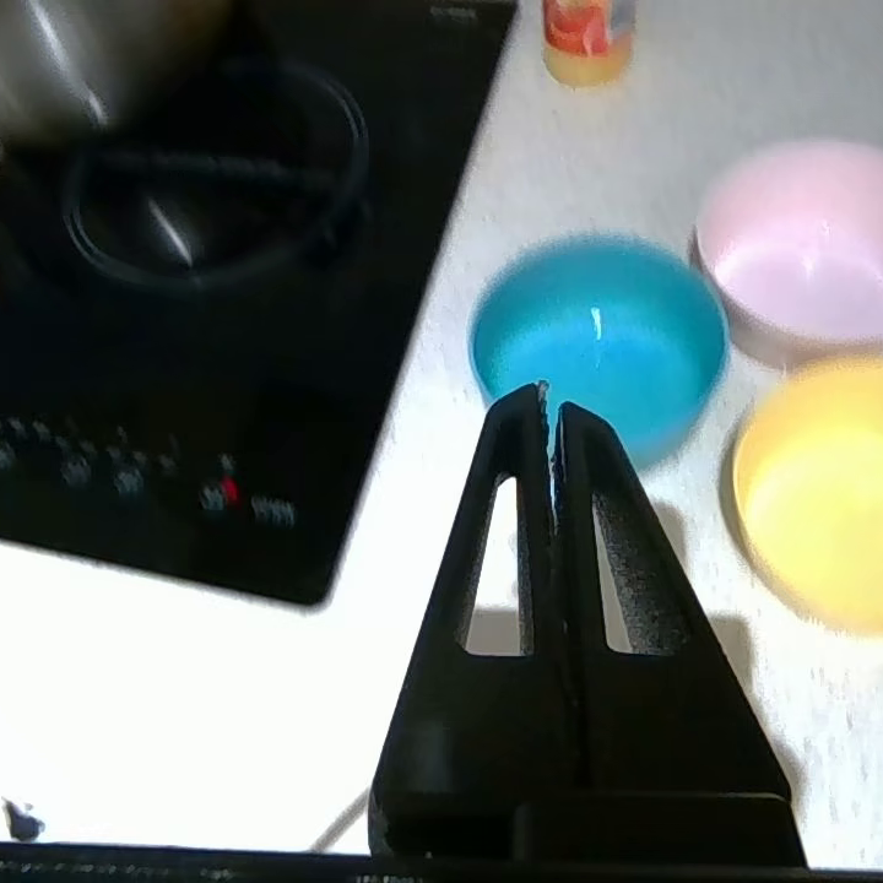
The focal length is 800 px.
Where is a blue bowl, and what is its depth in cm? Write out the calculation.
Position in the image: (601, 317)
Opposite edges: (493, 284), (710, 392)
Apparent size = √((710 − 493)² + (392 − 284)²) = 242 px
Physical size ≈ 11.5 cm
Depth = focal length × physical size / apparent size = 800 × 11.5 / 242 = 38.0 cm
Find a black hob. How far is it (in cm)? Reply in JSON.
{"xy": [171, 296], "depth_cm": 44.7}
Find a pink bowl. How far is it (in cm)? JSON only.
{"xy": [830, 225], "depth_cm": 42.5}
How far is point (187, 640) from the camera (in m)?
0.36
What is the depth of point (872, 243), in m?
0.41
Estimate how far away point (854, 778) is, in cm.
31.6
